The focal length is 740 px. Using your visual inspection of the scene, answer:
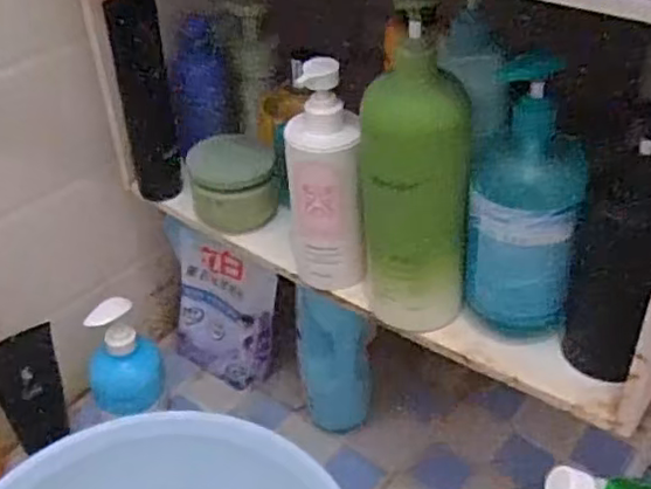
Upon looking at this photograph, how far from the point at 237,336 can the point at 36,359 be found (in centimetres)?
25.4

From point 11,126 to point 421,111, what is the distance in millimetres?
492

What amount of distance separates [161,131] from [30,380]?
12.49 inches

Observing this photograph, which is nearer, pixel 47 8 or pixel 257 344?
pixel 47 8

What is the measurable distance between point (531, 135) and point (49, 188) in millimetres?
566

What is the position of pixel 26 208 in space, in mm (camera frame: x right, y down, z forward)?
(-340, -40, 842)

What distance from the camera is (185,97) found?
760mm

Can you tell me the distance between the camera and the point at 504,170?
542mm

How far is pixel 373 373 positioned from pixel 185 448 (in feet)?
0.908

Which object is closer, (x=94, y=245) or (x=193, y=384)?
(x=94, y=245)

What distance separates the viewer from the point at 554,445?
36.71 inches

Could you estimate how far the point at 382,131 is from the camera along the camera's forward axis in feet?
1.755

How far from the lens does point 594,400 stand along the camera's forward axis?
1.806ft

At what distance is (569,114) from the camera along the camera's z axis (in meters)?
0.523

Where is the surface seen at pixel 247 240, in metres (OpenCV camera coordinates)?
(-0.079, -0.004, 0.750)

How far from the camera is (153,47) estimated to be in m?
0.715

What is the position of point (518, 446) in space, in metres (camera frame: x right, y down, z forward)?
(0.240, 0.251, 0.924)

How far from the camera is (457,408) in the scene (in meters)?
0.952

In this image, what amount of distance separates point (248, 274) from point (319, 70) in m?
0.414

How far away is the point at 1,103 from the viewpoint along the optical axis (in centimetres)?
78.3

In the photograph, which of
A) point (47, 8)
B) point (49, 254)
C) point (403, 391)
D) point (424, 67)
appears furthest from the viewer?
point (403, 391)

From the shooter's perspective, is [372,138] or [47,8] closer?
[372,138]

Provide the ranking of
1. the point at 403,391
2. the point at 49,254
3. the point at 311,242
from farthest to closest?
1. the point at 403,391
2. the point at 49,254
3. the point at 311,242
